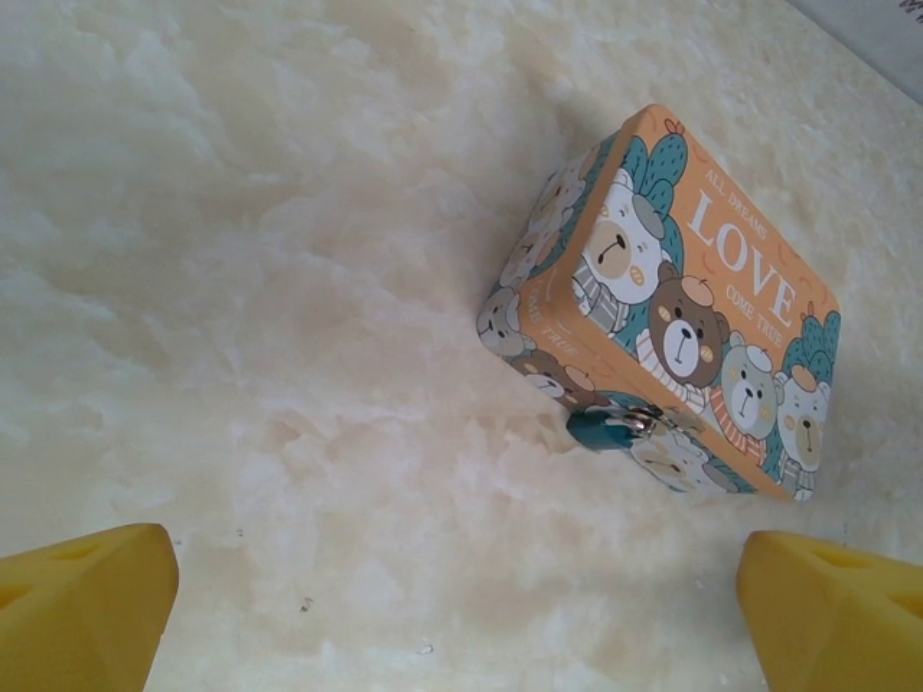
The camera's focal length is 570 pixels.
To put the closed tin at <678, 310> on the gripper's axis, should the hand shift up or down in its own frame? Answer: down
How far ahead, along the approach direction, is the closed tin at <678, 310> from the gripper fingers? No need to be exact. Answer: 16 centimetres
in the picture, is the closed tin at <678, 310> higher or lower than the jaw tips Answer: higher
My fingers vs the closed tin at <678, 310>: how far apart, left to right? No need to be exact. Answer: right: 10 centimetres
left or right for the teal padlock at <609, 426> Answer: right
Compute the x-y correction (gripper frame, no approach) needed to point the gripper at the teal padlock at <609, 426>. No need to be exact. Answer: right: 8 centimetres and down: 8 centimetres
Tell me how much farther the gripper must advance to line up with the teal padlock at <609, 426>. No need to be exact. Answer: 17 centimetres
